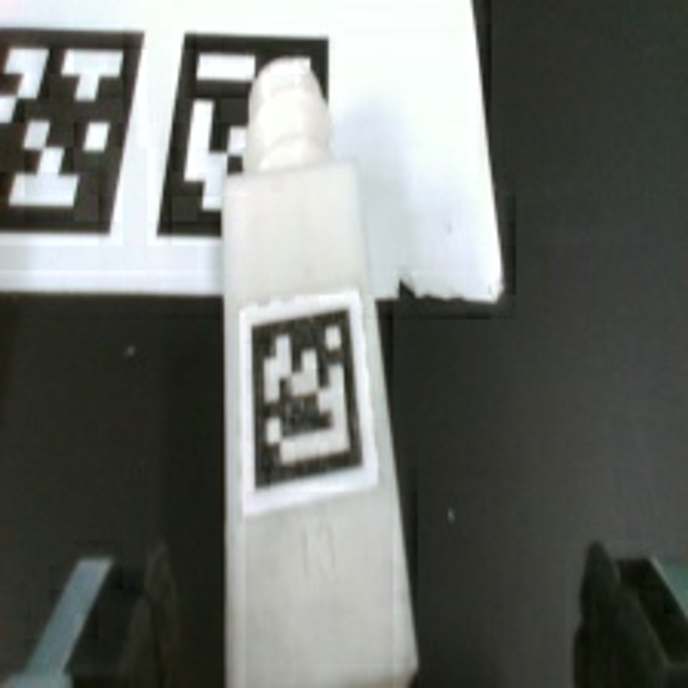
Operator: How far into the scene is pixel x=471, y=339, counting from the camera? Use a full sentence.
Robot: The camera sees pixel x=471, y=339 at a depth of 13.2cm.
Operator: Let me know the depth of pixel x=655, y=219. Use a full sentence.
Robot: The depth of pixel x=655, y=219 is 14.7cm.
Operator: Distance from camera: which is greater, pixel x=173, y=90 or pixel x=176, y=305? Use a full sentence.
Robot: Comparing how far pixel x=173, y=90 and pixel x=176, y=305 are from the camera, the farther is pixel x=173, y=90.
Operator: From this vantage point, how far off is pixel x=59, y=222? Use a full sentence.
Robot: In camera coordinates, pixel x=59, y=222 has a depth of 13.9cm.
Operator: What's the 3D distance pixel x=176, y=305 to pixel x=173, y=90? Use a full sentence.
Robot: distance from pixel x=176, y=305 to pixel x=173, y=90 is roughly 4.7cm
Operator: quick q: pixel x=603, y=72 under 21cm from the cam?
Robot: Yes.
